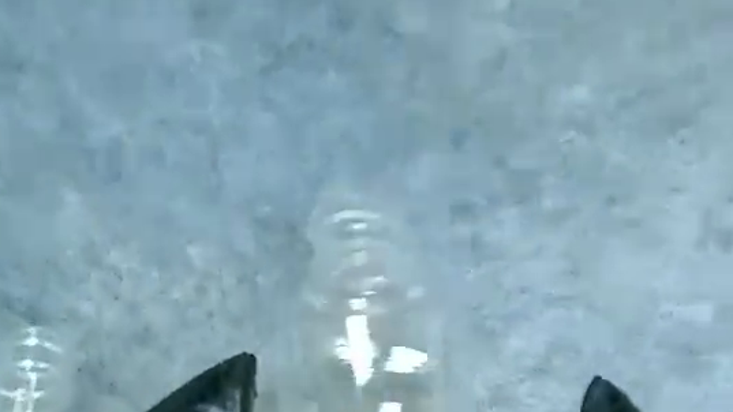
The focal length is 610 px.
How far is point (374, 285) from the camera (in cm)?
14.6
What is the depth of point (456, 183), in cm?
13.4
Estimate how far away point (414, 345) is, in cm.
15.2
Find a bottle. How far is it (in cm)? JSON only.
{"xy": [376, 381], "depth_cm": 15.7}
